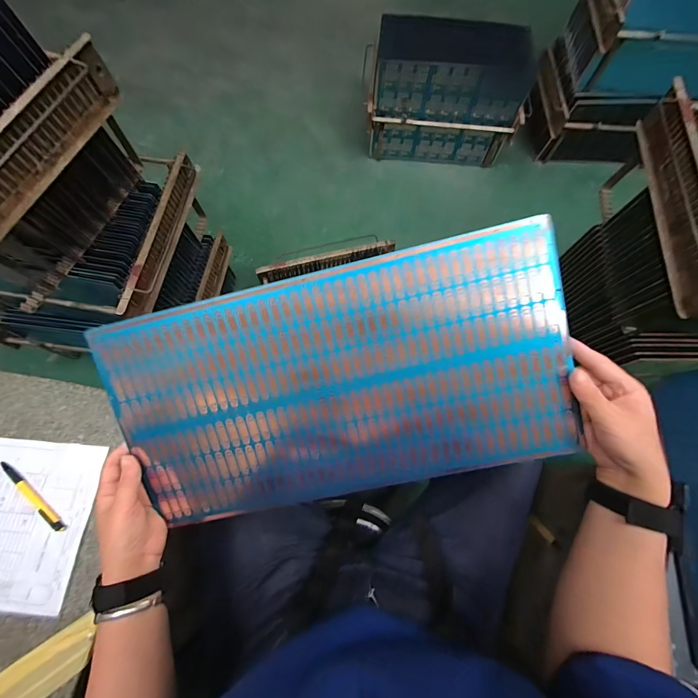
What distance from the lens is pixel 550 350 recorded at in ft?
1.102

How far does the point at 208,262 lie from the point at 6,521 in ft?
2.245

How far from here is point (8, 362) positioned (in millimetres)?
986

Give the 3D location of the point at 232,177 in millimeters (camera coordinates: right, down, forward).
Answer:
(-475, -699, 1324)

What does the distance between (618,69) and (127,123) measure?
1928mm

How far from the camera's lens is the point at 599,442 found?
33.2cm

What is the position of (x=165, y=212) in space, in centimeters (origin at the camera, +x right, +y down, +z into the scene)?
(-39.8, -29.5, 70.3)

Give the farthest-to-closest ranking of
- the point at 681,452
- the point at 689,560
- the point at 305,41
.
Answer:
the point at 305,41, the point at 681,452, the point at 689,560

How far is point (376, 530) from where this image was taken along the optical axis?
23.09 inches

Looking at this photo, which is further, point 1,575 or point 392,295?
point 1,575

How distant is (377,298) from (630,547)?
34.0cm

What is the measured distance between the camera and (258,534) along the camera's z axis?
0.475m

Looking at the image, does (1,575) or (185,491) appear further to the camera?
(1,575)

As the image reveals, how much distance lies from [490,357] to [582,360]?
0.331 feet

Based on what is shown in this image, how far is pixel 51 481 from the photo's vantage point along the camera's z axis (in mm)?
459

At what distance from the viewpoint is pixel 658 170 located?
22.76 inches

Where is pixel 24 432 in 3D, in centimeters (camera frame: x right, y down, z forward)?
(-48.7, 12.5, 48.1)

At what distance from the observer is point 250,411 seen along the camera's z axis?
1.184ft

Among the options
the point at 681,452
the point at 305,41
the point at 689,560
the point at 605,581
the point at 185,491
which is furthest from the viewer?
the point at 305,41

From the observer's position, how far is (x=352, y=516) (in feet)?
1.913

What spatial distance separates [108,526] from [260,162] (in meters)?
1.428

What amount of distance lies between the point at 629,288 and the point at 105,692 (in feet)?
3.122

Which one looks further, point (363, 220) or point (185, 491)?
point (363, 220)
